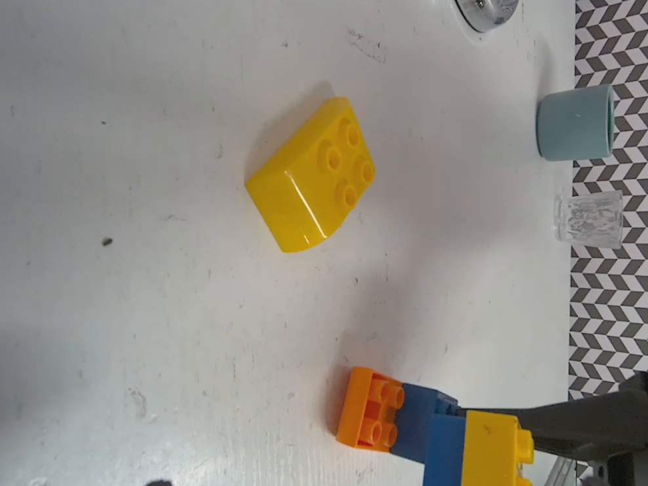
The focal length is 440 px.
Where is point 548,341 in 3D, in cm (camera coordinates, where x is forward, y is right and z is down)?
(57.2, 30.0, 12.2)

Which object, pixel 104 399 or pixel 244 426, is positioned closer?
pixel 104 399

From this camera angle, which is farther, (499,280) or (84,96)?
(499,280)

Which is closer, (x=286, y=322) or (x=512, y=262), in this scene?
(x=286, y=322)

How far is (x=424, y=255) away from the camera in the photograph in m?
0.285

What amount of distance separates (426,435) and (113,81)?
185mm

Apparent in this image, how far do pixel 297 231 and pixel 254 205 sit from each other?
0.063 ft

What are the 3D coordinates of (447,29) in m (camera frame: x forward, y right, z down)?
(0.308, 0.090, -0.143)

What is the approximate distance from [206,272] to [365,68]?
0.447 feet

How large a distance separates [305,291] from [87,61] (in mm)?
114

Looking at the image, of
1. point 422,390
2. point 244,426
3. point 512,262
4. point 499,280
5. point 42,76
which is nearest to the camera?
point 42,76

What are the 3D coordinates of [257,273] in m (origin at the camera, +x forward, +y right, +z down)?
(0.172, -0.025, 0.011)

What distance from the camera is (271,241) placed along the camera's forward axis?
17.8 centimetres

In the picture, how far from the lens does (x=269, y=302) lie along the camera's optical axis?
0.177 metres

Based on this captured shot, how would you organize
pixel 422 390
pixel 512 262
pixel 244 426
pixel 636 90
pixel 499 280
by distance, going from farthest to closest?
pixel 636 90 → pixel 512 262 → pixel 499 280 → pixel 422 390 → pixel 244 426

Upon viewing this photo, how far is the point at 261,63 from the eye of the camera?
172 millimetres

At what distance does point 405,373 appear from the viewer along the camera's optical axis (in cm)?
26.8

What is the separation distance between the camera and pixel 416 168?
27.4 cm

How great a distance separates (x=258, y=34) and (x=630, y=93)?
0.738 meters

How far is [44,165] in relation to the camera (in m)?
0.115

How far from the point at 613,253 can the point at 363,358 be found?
65.3cm

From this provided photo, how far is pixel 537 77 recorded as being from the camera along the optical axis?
1.652ft

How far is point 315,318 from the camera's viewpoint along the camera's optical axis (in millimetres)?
200
